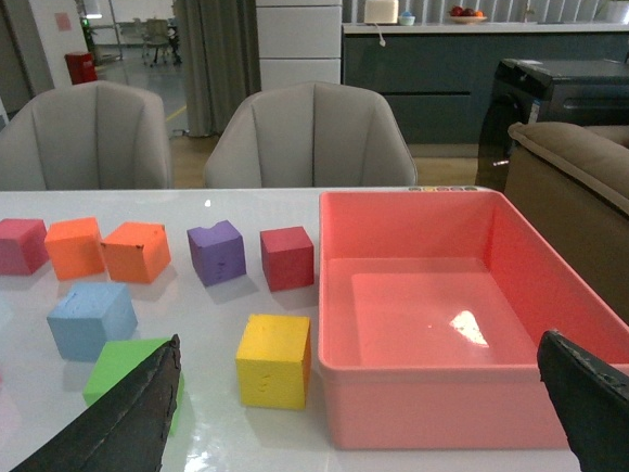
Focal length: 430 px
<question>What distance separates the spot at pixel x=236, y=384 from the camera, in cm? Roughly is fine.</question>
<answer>Roughly 43 cm.</answer>
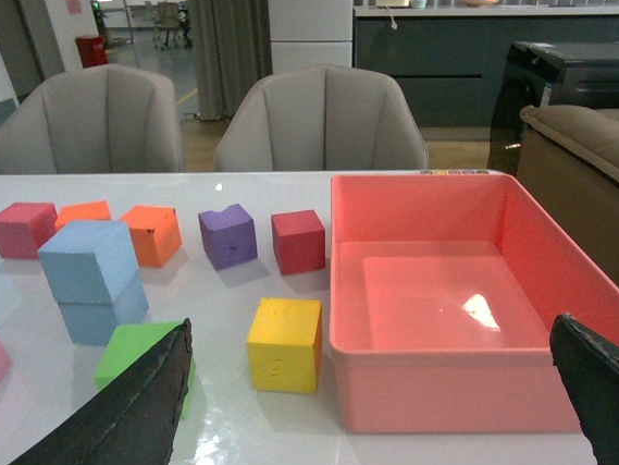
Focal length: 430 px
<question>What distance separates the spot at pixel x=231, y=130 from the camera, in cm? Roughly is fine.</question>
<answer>Roughly 99 cm.</answer>
